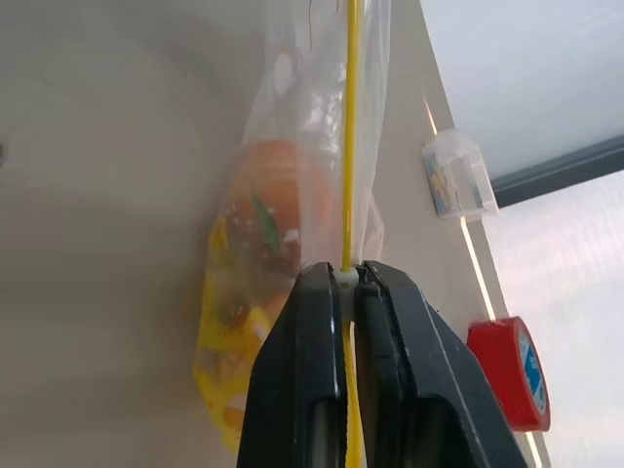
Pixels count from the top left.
Operator: What's the camera's distance to the surface at x=291, y=321, in cm?
Robot: ~7.0 cm
Operator: In this picture, how far from the camera is the surface at x=198, y=338, in cm?
Robot: ~13.2 cm
Operator: The surface at x=206, y=242 vs the surface at x=585, y=260: is the first one nearer the camera?
Robot: Yes
Operator: From this vantage point, how far off is the surface at x=159, y=299, in cm?
Robot: ~13.0 cm
